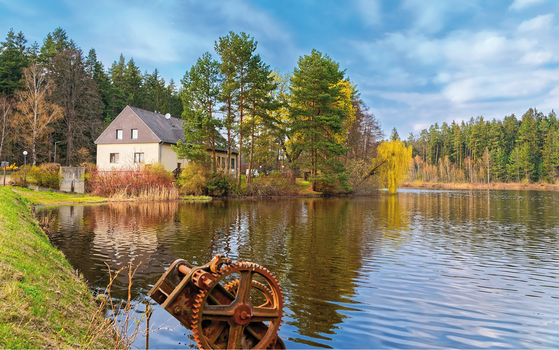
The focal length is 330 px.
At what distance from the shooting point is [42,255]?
6512 millimetres

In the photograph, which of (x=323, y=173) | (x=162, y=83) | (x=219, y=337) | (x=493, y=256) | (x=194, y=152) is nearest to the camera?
(x=219, y=337)

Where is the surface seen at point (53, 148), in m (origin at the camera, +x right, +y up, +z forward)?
(-29.99, 3.53, 43.69)

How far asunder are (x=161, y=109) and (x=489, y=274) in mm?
62940

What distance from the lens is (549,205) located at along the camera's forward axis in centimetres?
2841

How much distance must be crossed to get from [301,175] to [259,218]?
30132 millimetres

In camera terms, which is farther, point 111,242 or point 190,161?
point 190,161

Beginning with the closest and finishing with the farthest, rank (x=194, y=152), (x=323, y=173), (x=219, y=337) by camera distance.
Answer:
1. (x=219, y=337)
2. (x=194, y=152)
3. (x=323, y=173)

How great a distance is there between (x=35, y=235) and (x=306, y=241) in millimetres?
8229

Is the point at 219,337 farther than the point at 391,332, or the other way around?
the point at 391,332

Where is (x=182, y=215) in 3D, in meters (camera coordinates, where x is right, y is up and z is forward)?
(-5.65, -2.35, 19.19)

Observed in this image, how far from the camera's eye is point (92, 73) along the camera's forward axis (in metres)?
54.4

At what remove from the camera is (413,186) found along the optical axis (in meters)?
72.6

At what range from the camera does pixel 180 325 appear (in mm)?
5543

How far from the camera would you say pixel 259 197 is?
35.6m

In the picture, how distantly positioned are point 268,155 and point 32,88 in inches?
1163

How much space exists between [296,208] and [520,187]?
207ft

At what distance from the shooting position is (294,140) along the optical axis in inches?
1571

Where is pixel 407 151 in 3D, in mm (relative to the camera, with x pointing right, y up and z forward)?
(17288, 3136, 44406)

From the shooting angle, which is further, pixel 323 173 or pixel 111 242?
pixel 323 173

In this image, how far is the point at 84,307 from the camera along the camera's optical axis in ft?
16.6

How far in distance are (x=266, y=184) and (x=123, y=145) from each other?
18.3m

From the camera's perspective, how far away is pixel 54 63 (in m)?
44.9
